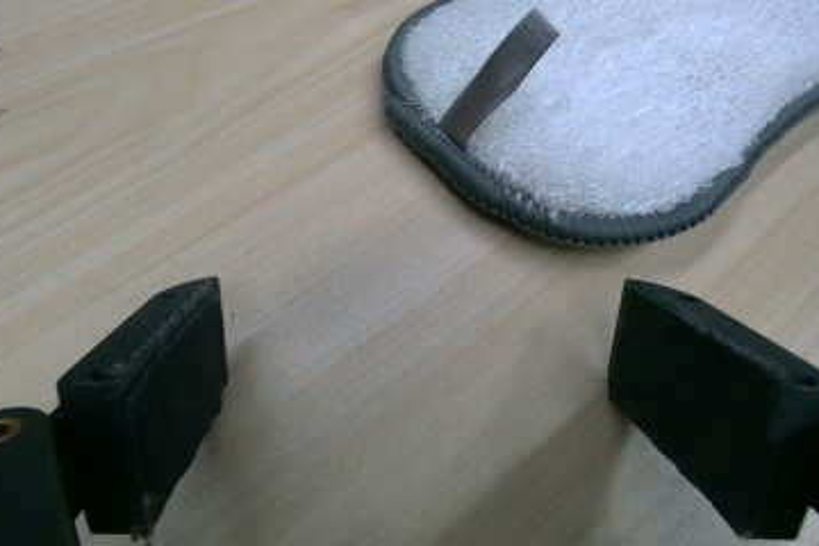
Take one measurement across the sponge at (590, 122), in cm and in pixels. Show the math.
Physical size ≈ 10.0 cm
Edge pixels: (394, 122), (795, 122)
Size in pixels = 795 - 394 = 401 px
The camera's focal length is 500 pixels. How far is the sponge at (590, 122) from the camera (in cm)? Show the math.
Depth = focal length · physical size / size in pixels = 500 · 10.0 / 401 = 12.5 cm
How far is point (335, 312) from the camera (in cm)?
11.1
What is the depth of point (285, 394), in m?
0.10
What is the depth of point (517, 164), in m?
0.12
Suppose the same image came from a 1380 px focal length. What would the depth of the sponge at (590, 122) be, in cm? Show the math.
Depth = focal length · physical size / size in pixels = 1380 · 10.0 / 401 = 34.4 cm
